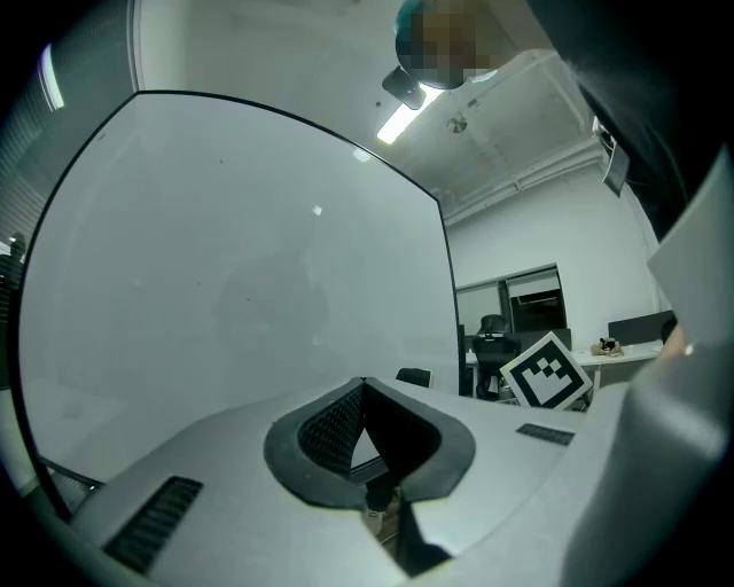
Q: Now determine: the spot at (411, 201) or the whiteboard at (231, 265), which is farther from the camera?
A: the spot at (411, 201)
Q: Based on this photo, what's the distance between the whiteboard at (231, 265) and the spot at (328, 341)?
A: 0.193 m
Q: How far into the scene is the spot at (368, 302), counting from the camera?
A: 0.342 m
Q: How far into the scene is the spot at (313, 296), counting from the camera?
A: 0.280 m
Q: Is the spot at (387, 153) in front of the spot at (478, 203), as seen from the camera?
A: yep
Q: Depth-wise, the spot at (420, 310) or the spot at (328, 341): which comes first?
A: the spot at (328, 341)
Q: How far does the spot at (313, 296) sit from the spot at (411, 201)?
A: 0.418 m
